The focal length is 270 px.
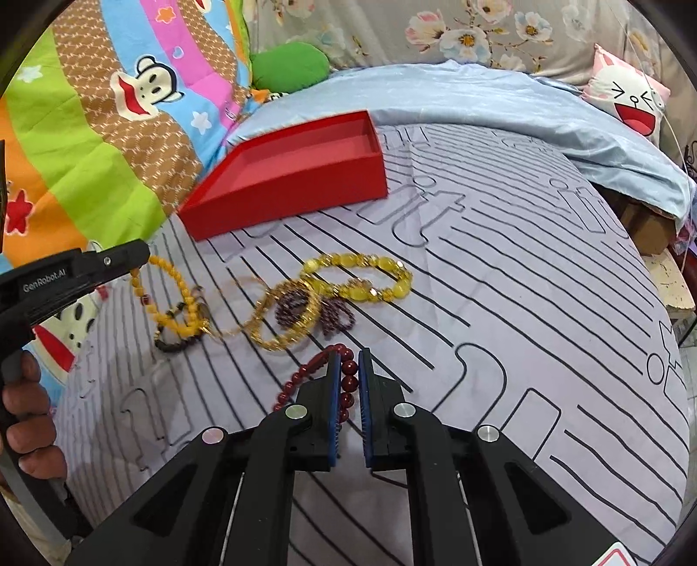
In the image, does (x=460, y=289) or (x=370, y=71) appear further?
(x=370, y=71)

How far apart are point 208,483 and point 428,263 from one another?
19.3 centimetres

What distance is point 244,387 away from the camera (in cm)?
16.5

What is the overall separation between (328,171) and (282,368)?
0.582 feet

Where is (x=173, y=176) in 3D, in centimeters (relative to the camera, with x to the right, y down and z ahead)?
(-33.1, -21.9, 39.4)

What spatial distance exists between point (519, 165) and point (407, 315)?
27.7cm

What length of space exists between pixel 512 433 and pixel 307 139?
49.0 centimetres

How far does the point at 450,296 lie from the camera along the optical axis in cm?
17.7

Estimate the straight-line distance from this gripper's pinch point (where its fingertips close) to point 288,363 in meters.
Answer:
0.060

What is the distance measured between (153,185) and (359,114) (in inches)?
15.16

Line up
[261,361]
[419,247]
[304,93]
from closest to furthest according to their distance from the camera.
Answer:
[261,361] → [419,247] → [304,93]

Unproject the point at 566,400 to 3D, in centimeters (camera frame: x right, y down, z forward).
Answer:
(12.8, 6.3, 11.1)

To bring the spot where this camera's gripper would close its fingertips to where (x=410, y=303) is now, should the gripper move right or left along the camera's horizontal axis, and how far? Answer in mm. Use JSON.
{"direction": "right", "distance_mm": 40}

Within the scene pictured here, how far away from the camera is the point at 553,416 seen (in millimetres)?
109

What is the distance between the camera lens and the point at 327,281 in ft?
0.692

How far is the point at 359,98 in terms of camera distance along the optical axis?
0.509m

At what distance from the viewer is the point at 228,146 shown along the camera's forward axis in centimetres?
52.6

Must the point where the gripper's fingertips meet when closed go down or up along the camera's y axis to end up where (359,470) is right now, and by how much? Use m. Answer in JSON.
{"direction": "down", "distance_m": 0.056}

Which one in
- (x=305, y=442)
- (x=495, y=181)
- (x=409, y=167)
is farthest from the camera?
(x=409, y=167)

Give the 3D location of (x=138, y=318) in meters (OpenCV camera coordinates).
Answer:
(-0.240, 0.029, 0.237)

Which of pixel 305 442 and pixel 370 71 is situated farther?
pixel 370 71

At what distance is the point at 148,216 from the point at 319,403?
18.33 inches

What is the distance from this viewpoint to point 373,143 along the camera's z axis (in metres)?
0.335

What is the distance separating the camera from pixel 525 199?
226 mm

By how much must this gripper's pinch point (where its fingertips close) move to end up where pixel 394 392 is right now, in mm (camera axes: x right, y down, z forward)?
(15, -2, -41)

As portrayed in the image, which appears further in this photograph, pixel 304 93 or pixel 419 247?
pixel 304 93

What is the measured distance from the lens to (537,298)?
0.159 meters
